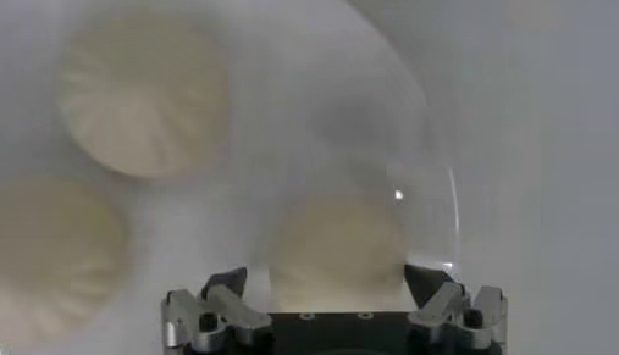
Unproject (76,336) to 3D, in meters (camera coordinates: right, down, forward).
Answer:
(-0.121, 0.082, 0.205)

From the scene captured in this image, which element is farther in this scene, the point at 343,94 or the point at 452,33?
the point at 452,33

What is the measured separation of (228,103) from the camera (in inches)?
8.48

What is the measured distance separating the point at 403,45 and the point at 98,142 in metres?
0.18

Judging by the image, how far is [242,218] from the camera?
8.90 inches

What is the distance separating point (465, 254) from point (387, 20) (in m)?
0.16

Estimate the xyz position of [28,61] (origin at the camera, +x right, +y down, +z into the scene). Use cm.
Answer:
(-13.2, -5.4, 18.7)

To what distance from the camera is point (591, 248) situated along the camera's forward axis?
0.984 feet

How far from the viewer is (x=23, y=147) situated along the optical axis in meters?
0.19

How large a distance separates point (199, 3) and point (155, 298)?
0.16m

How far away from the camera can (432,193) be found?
0.25 m

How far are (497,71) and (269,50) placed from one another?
15.7 centimetres

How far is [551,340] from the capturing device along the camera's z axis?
0.968ft

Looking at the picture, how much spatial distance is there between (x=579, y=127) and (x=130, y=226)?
0.31 m

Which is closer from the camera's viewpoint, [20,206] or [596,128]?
[20,206]

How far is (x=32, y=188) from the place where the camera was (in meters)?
0.19

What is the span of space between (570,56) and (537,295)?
0.17 metres

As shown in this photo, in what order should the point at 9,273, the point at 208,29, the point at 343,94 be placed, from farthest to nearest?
1. the point at 343,94
2. the point at 208,29
3. the point at 9,273

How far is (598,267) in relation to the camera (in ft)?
0.99

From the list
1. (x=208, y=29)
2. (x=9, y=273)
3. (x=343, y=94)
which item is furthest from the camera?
(x=343, y=94)

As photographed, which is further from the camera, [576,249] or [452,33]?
[576,249]

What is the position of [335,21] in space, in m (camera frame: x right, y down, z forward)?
(0.014, -0.084, 0.217)

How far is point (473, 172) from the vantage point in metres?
0.27
